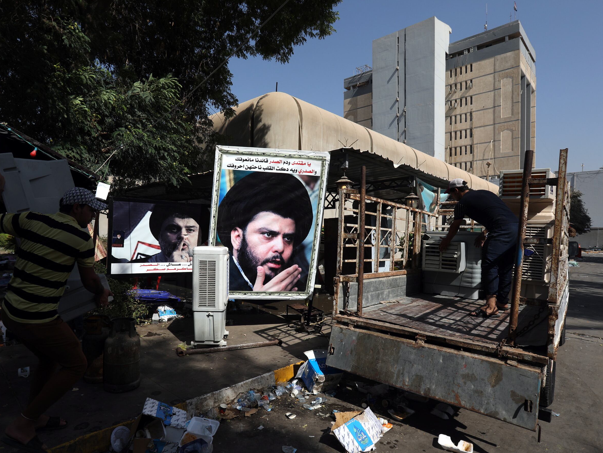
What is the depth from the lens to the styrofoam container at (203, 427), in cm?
316.4
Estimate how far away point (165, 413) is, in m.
3.08
